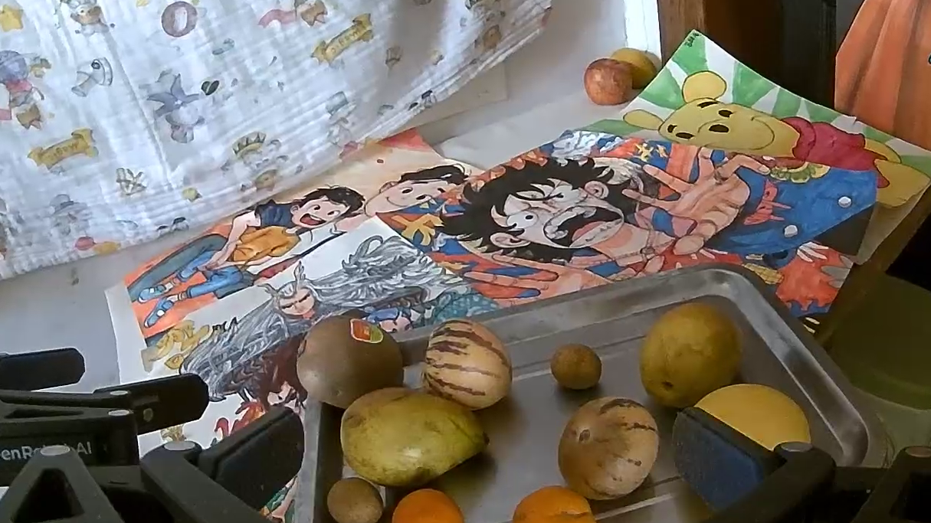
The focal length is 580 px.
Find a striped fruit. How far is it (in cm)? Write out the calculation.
Position in the image: (466, 371)
Edges: (427, 347), (511, 381)
Apparent size = sqrt((511 - 427)^2 + (381 - 347)^2) = 91 px
True size ≈ 5.1 cm
Distance from the camera = focal length * true size / apparent size = 580 * 5.1 / 91 = 32.5 cm
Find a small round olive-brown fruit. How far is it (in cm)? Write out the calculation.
Position in the image: (577, 367)
Edges: (550, 367), (601, 367)
Apparent size = 601 - 550 = 51 px
True size ≈ 3.0 cm
Distance from the camera = focal length * true size / apparent size = 580 * 3.0 / 51 = 34.1 cm
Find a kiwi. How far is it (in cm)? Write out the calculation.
Position in the image: (347, 357)
Edges: (299, 378), (393, 339)
Apparent size = sqrt((393 - 299)^2 + (378 - 339)^2) = 102 px
True size ≈ 6.1 cm
Distance from the camera = focal length * true size / apparent size = 580 * 6.1 / 102 = 34.7 cm
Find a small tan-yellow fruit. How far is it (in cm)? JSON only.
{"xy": [611, 440], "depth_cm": 24.6}
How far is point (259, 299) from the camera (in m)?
0.464
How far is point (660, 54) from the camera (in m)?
0.754
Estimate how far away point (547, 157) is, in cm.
61.5
